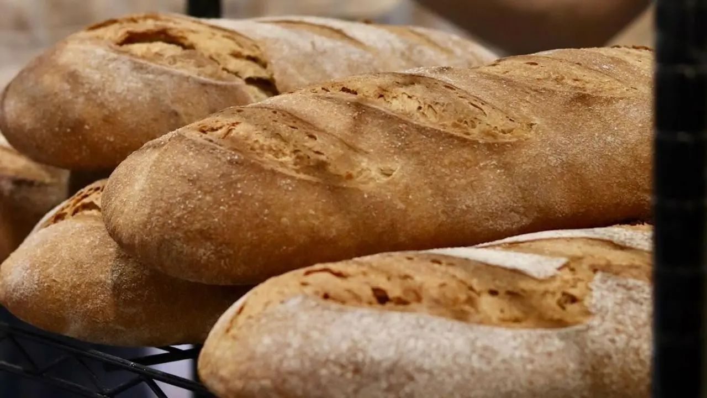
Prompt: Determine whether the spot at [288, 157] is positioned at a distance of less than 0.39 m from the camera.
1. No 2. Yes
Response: 1

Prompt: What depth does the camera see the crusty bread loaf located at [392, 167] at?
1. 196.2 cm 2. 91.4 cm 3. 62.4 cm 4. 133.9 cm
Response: 3

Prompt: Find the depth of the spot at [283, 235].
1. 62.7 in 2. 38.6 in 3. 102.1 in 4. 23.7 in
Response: 4

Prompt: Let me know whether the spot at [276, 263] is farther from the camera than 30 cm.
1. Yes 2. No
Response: 1

